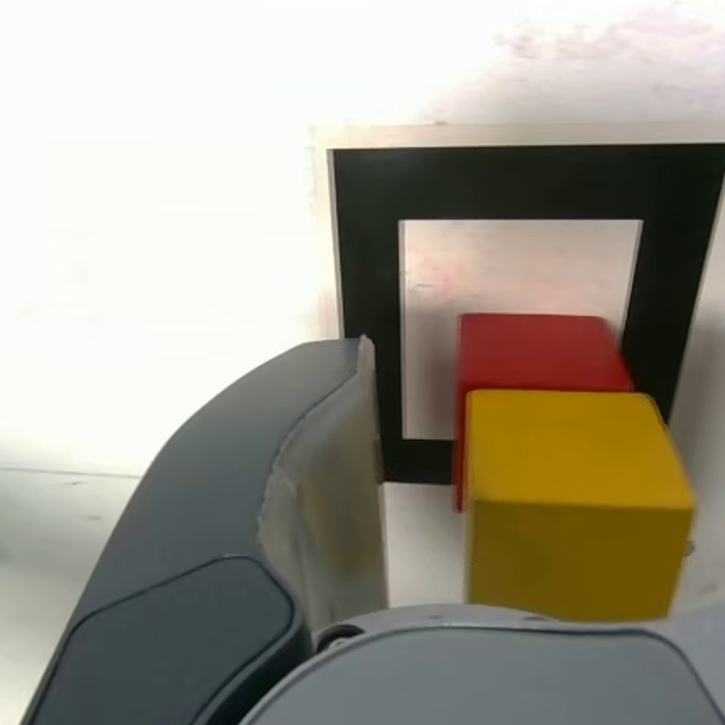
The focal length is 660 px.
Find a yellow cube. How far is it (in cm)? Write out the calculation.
Pixel: (548, 460)
Opposite edges: (468, 506), (692, 506)
Span in the image = 692 - 468 = 224 px
Real span ~ 3.8 cm
Depth = focal length * real span / span in the image = 660 * 3.8 / 224 = 11.2 cm
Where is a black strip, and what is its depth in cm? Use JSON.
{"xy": [661, 185], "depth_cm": 16.2}
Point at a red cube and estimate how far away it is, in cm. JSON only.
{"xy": [545, 354], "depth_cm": 16.2}
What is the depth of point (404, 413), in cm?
20.7
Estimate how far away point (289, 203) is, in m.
0.18
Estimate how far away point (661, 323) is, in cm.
18.1
